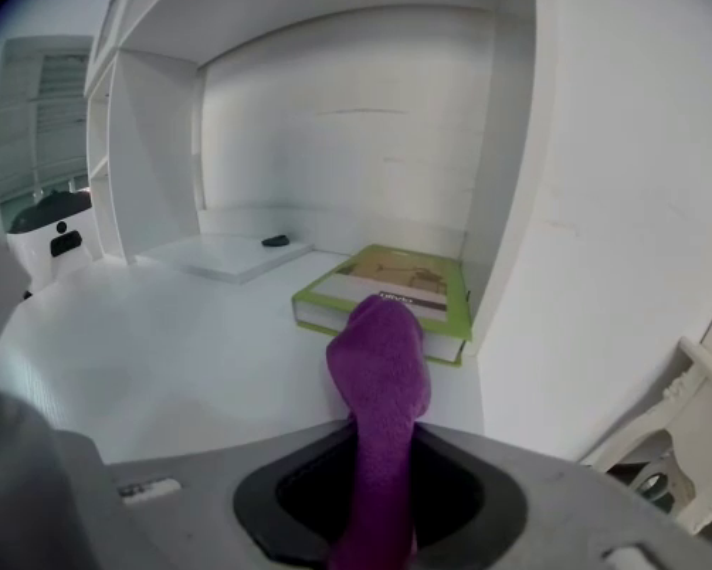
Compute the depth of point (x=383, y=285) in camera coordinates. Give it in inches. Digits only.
8.9
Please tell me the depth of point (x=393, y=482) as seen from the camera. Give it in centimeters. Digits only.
6.8
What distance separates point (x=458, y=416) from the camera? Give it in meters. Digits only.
0.115
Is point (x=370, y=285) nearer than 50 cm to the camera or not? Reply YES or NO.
YES
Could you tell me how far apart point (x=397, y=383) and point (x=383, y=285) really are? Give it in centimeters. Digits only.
14.2
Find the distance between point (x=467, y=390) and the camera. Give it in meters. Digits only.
0.134
